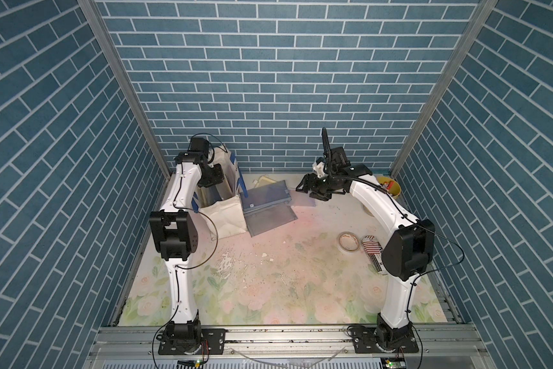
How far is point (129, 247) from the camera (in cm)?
94.7
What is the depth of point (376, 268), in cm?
88.8
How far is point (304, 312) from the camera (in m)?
0.812
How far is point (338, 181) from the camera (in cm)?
66.9
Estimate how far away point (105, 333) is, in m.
0.780
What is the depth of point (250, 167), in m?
1.254
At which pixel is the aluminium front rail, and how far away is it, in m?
(334, 343), 0.768 m
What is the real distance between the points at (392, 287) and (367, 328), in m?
0.270
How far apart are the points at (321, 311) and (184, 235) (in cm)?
54.6
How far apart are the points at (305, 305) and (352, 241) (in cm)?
33.3
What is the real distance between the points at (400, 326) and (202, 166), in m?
0.715
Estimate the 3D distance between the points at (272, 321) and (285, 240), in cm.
30.8
